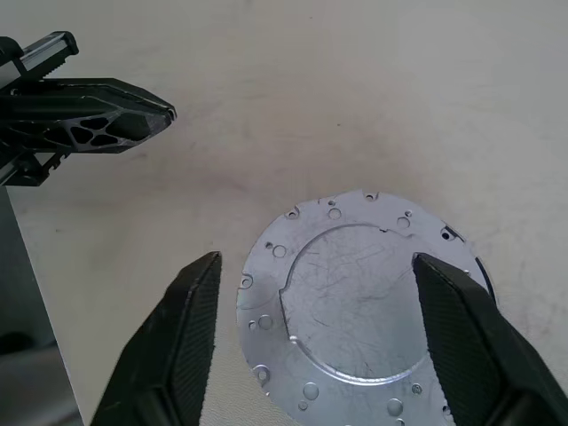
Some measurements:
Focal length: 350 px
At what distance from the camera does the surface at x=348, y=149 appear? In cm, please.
23.5 centimeters
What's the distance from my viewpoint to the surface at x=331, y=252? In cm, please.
13.6 centimeters
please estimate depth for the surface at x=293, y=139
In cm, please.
24.2 centimeters
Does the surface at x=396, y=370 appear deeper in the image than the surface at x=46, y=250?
No
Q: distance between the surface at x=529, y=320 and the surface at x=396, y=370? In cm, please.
8.7 centimeters
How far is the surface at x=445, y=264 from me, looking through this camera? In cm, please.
9.5 centimeters
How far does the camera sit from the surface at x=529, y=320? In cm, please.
15.8 centimeters
